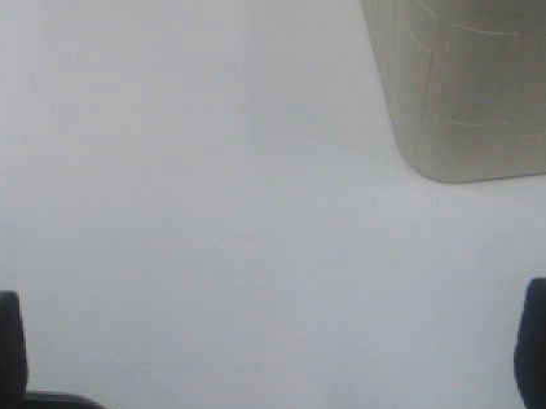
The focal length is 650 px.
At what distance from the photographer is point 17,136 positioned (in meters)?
0.417

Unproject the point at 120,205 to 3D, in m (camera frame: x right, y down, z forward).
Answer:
(-0.092, 0.000, 0.390)

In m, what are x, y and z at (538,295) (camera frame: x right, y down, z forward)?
(0.046, 0.016, 0.114)

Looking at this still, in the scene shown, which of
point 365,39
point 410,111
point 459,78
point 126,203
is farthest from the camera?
point 365,39

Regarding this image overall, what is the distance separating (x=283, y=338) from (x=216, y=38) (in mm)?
220

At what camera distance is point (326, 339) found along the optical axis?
347mm

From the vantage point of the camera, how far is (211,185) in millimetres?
394

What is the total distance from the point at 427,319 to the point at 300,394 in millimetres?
78

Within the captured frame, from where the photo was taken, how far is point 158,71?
43.9 centimetres

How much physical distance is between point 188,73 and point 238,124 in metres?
0.057

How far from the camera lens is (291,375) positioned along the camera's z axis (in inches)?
13.35

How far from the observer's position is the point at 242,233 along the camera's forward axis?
0.378 m

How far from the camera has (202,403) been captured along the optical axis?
0.335 m

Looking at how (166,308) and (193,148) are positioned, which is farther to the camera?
(193,148)

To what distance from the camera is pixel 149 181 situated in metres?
0.397

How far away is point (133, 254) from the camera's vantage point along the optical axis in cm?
37.4

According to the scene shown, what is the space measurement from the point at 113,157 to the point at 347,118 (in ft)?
0.496

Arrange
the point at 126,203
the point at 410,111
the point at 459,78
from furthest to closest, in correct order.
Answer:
the point at 126,203
the point at 410,111
the point at 459,78

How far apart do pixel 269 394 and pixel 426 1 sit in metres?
0.204

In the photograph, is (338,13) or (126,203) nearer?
(126,203)

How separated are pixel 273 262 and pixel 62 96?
0.615 ft

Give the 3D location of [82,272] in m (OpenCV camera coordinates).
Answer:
(-0.108, 0.038, 0.370)

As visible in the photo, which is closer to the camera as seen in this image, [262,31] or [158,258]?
[158,258]
